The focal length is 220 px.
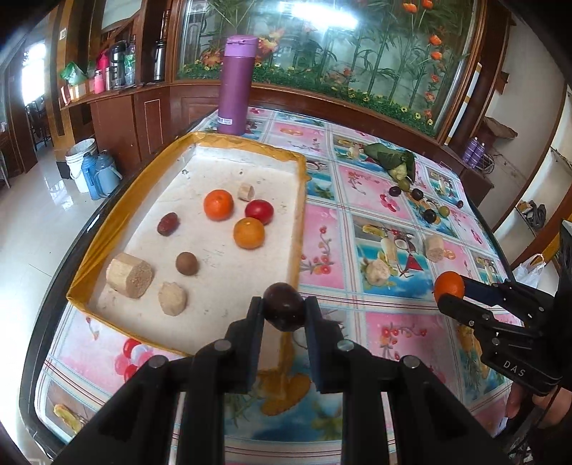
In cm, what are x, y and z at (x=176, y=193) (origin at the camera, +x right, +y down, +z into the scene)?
(-14.1, -7.0, 26.1)

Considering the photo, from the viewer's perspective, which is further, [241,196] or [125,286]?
[241,196]

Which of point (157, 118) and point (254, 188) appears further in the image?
point (157, 118)

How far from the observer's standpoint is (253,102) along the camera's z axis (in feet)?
3.496

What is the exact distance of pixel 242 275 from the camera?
20.9cm

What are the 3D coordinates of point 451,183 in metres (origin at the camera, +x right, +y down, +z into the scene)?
(0.515, -0.193, 0.503)

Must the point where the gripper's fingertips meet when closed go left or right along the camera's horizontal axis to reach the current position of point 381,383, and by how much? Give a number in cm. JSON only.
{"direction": "right", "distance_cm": 3.7}

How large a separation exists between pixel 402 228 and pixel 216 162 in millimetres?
311

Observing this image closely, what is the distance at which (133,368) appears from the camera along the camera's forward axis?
5.03 inches

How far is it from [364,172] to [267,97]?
3.186ft

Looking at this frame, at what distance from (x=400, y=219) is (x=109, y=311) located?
0.414 meters

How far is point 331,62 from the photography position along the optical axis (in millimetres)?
909

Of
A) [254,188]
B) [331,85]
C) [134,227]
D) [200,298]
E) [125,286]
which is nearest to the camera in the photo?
[125,286]

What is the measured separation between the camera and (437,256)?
26.9 centimetres

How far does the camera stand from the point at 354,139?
19.43 inches

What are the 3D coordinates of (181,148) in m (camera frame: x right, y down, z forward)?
(-0.147, -0.142, 0.272)

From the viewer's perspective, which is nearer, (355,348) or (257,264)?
(355,348)

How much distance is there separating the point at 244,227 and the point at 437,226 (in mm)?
362

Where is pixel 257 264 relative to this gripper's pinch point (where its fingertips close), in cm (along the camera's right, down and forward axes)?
(-2.5, -1.6, 8.9)

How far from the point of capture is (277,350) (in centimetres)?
16.8

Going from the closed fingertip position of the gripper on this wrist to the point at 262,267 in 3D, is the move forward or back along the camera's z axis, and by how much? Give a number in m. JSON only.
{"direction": "forward", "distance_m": 0.088}

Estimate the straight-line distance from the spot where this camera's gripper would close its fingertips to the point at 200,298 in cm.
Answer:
9.2

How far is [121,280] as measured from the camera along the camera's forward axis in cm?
14.7

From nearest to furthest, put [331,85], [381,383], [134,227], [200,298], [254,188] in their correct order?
1. [381,383]
2. [200,298]
3. [134,227]
4. [254,188]
5. [331,85]

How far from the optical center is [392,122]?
3.468ft

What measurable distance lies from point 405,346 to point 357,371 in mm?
171

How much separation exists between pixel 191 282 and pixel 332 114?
49.47 inches
